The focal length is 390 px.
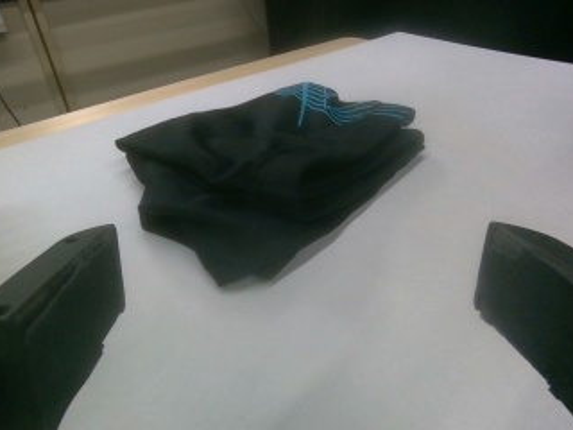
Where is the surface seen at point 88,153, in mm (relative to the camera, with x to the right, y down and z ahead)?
(-170, -53, 321)

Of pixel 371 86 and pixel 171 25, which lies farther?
pixel 171 25

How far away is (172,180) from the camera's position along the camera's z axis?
0.795 ft

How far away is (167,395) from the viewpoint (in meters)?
0.157

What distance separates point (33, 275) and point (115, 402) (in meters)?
0.111

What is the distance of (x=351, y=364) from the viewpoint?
0.170m

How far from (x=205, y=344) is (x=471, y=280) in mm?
141

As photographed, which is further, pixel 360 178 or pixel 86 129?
pixel 86 129

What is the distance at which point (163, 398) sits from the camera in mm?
156

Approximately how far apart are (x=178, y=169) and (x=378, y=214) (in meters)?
0.134

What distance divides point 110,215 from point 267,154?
0.114 metres

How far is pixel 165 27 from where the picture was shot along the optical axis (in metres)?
1.446

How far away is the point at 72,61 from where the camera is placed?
1274 mm

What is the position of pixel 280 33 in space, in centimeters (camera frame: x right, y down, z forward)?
(-2.6, -70.5, 149.8)

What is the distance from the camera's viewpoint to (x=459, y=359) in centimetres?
17.4

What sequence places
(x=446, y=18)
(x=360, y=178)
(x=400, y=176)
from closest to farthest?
(x=360, y=178)
(x=400, y=176)
(x=446, y=18)

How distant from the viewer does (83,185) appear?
0.282m
